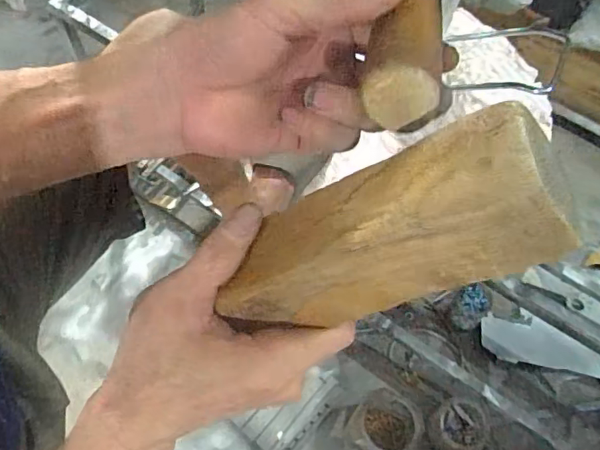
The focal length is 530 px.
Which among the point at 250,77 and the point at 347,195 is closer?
the point at 347,195

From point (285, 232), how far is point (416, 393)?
50.76 inches

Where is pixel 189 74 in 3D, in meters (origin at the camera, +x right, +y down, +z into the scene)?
(-0.054, -0.073, 0.255)

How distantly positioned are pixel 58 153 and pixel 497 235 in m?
0.226

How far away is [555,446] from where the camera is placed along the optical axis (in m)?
1.297

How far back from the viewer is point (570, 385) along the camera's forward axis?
4.792 feet

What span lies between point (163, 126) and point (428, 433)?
1161mm

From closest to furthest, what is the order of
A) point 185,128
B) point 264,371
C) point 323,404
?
point 264,371 < point 185,128 < point 323,404

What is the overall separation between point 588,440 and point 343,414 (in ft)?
2.130

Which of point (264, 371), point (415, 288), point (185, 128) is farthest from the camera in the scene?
point (185, 128)

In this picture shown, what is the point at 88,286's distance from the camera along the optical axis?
1.551 metres

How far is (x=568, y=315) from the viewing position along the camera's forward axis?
888 mm

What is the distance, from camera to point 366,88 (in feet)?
0.737

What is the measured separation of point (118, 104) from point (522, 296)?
0.808 m

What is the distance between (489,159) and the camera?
0.182 metres

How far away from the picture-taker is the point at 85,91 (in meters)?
0.272

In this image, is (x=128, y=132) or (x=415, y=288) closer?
(x=415, y=288)

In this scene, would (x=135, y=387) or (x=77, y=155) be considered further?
(x=77, y=155)

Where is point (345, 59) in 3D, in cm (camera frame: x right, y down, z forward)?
(2.5, -9.1, 29.0)

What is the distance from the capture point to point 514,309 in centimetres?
151.5

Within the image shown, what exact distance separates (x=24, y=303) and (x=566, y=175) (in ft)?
5.499

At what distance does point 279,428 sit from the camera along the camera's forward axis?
1.366m

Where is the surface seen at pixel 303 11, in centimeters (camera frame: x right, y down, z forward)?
(0.2, -9.8, 24.1)
